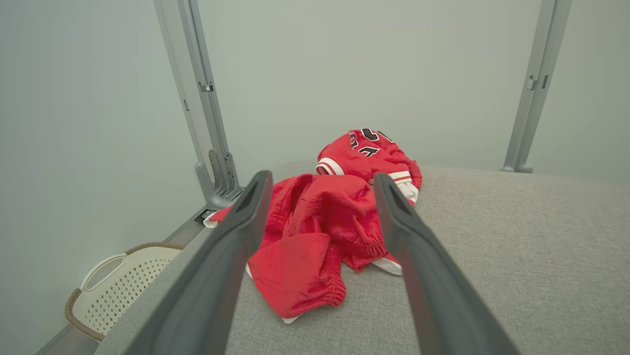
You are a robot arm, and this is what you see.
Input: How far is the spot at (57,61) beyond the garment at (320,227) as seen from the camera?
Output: 0.185 m
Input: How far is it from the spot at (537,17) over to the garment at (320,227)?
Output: 0.721 m
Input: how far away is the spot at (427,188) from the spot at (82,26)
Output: 0.753 m
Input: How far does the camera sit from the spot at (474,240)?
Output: 0.296 m
